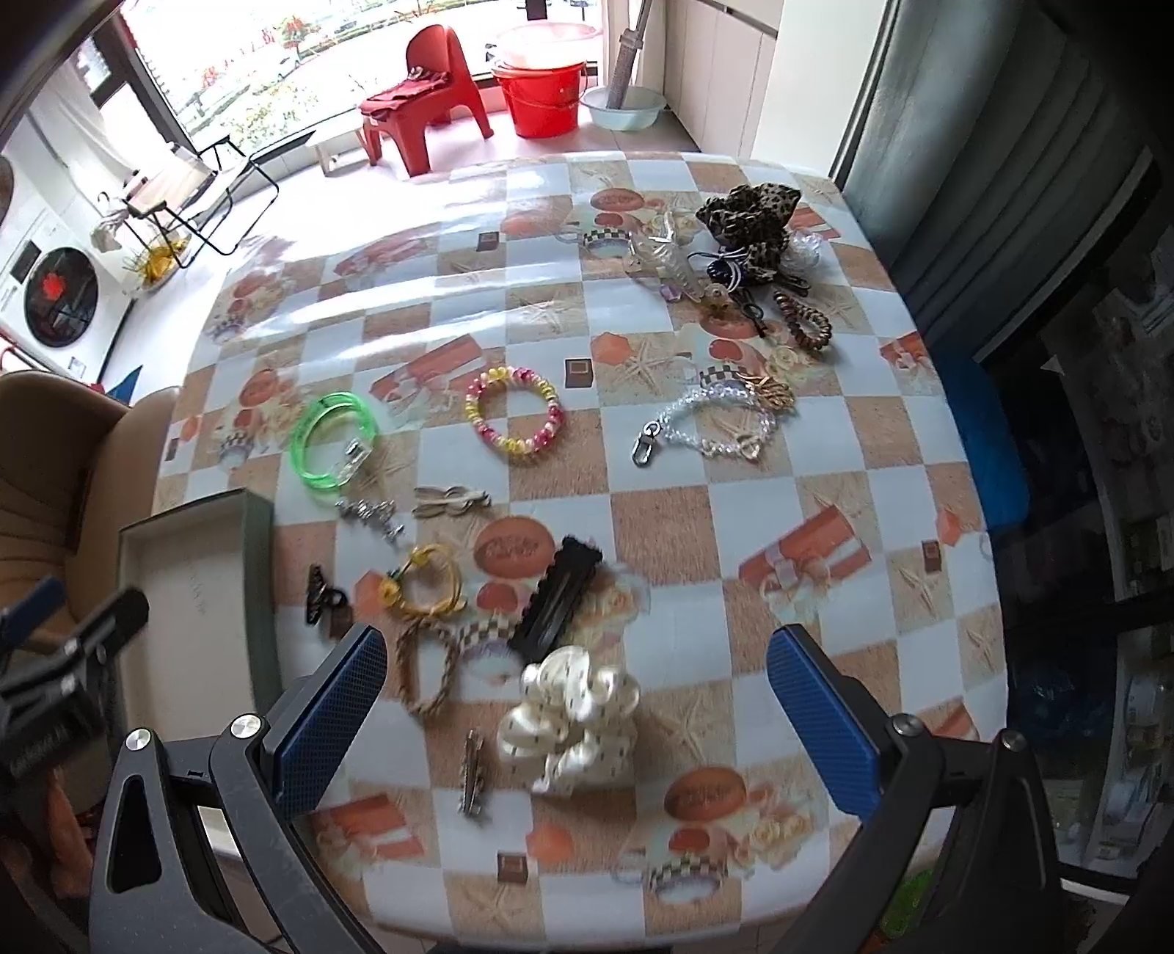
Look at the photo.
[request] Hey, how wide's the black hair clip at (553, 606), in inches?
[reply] Around 1.1 inches.
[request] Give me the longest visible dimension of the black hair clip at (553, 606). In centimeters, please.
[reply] Around 8.6 centimeters.
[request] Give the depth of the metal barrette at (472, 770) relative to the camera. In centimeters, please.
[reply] Around 24.3 centimeters.
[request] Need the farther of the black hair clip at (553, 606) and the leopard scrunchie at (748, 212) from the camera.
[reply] The leopard scrunchie.
